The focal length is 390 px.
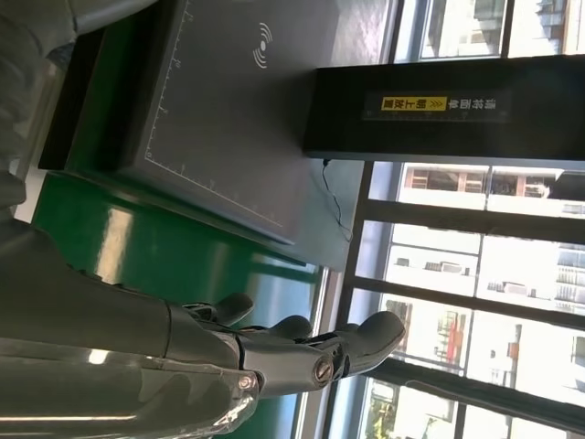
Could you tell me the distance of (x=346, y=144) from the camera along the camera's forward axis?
616mm

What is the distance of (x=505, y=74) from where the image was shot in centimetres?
53.3

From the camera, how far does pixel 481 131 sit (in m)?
0.531

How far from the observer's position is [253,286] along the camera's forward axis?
2.205ft

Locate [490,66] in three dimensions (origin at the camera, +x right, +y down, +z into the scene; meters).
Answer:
(0.276, -0.214, 0.545)

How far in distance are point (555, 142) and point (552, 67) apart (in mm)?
105

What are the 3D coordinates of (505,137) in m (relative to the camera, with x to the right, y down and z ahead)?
(0.281, -0.108, 0.516)

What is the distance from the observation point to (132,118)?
358 mm

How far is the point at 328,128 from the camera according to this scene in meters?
0.635

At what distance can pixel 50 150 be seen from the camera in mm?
321

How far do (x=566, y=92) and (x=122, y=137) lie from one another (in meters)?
0.527

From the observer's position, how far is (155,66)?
362 mm

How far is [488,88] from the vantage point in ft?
1.768

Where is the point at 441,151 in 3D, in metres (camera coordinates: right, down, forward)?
(0.208, -0.095, 0.549)
